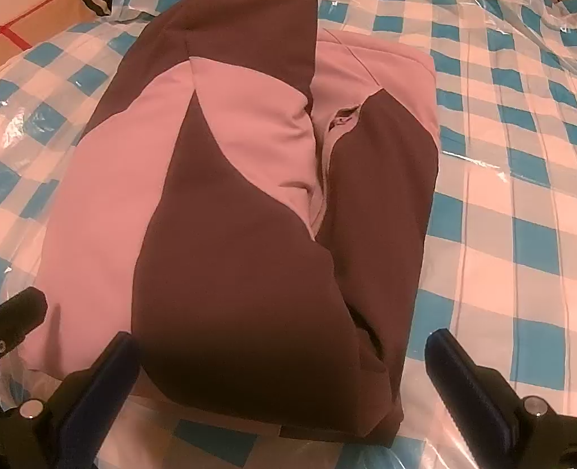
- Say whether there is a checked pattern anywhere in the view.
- Yes, there is a checked pattern in the view.
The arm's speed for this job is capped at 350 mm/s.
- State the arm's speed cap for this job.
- The arm's speed cap is 350 mm/s.
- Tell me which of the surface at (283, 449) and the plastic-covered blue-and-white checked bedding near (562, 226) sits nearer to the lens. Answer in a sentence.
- Looking at the surface at (283, 449) and the plastic-covered blue-and-white checked bedding near (562, 226), the camera sits closer to the surface at (283, 449).
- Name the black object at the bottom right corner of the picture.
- A gripper finger
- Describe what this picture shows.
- A folded two-tone pink and dark brown garment lies on a blue-and-white checked surface covered with clear plastic, with black gripper parts at the lower edges.
